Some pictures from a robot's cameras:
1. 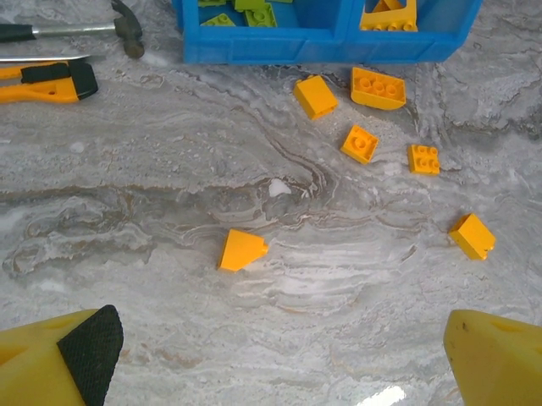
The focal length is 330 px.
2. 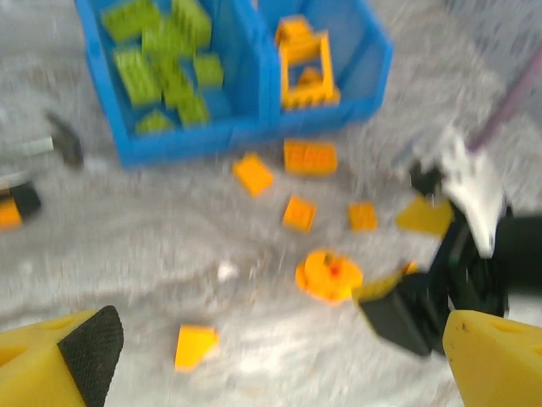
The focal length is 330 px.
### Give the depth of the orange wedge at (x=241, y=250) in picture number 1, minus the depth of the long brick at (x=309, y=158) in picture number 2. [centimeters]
-13.2 cm

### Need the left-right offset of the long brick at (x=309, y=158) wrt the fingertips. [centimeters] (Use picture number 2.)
Right: 3.6 cm

